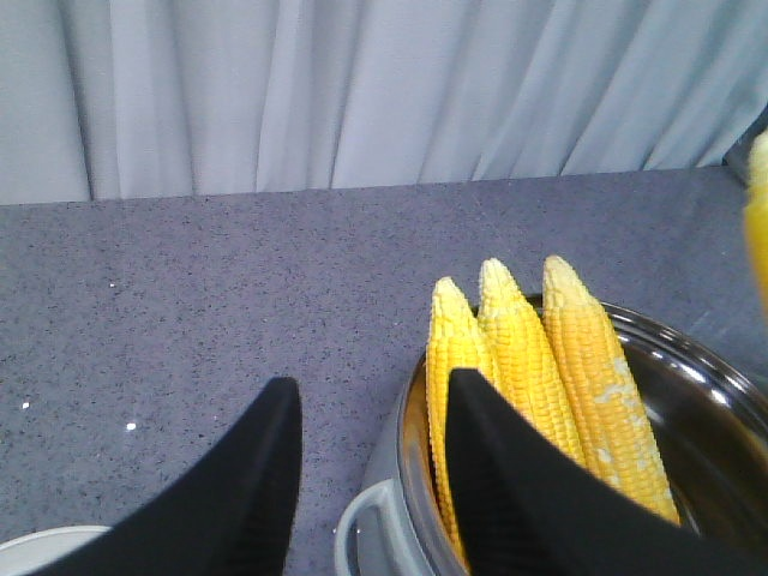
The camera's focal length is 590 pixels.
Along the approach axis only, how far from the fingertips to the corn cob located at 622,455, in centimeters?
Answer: 16.6cm.
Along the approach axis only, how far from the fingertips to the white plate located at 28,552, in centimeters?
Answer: 14.9cm.
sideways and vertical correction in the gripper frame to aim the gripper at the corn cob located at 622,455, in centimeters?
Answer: 14.2cm to the right, then 14.9cm down.
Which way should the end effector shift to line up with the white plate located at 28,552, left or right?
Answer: Left.
